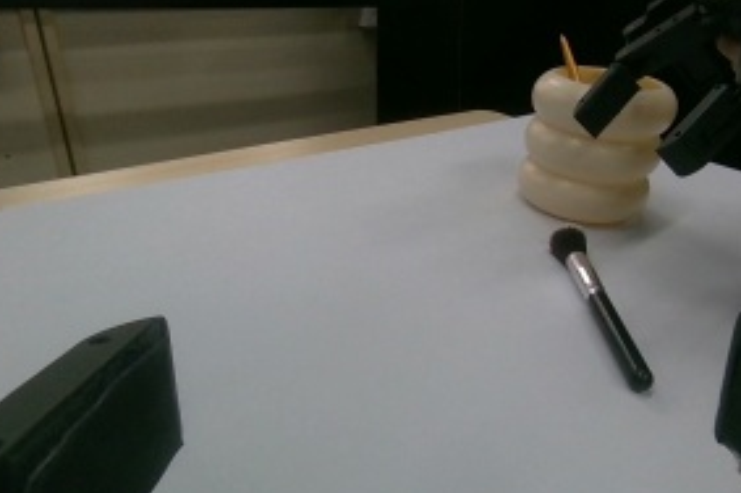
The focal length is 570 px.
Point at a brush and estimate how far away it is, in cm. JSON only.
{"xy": [600, 310], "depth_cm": 31.2}
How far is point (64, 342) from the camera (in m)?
0.27
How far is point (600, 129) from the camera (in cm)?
35.7
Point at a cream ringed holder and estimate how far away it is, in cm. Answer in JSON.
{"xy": [598, 148], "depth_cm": 39.8}
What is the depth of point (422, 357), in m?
0.28
